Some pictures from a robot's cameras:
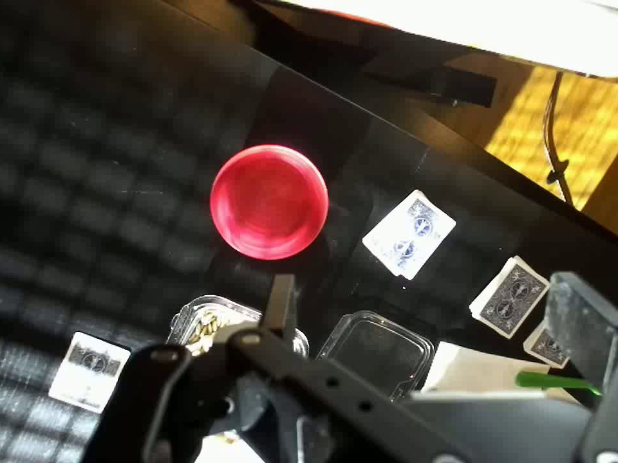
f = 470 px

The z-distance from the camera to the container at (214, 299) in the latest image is 0.527 meters.
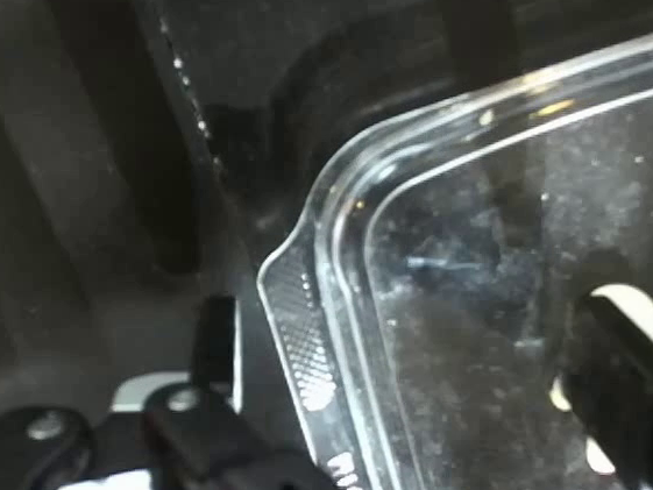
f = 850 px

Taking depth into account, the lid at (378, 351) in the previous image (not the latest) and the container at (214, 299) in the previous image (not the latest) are 0.215 meters apart.
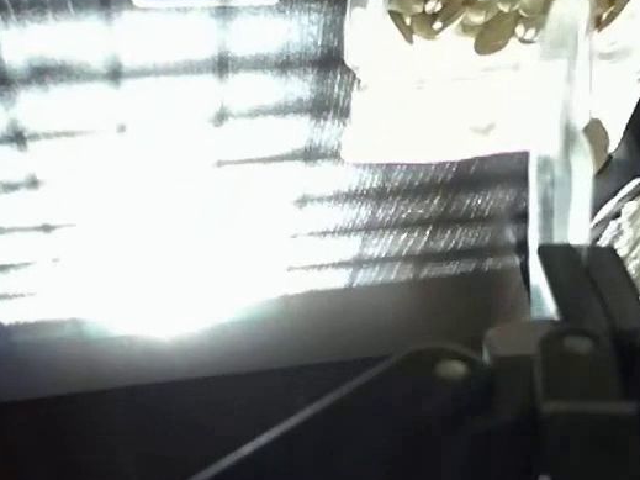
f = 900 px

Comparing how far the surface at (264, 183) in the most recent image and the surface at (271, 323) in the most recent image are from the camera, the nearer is the surface at (264, 183) in the most recent image.
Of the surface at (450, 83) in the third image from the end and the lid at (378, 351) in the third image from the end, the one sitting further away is the surface at (450, 83) in the third image from the end.
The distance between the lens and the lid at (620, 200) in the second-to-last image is 0.183 meters.
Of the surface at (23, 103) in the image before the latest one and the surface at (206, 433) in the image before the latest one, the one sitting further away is the surface at (23, 103) in the image before the latest one.
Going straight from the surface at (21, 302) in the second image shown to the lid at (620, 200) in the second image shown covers 0.125 meters.
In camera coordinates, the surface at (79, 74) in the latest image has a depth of 0.464 meters.
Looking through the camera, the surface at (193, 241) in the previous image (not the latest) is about 0.171 meters away.
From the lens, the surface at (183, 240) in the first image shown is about 0.549 meters away.
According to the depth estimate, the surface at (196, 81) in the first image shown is 0.513 meters from the camera.
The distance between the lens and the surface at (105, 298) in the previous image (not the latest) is 0.171 meters.
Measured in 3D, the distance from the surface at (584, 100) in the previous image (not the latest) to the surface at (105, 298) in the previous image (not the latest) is 0.104 meters.
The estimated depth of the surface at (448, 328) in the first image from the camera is 0.589 meters.
